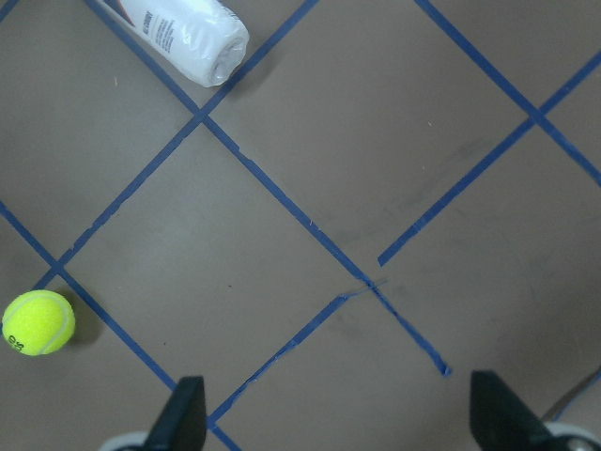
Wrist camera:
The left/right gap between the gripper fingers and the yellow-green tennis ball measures 284 mm to the left.
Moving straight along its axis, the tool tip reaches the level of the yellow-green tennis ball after 273 mm.
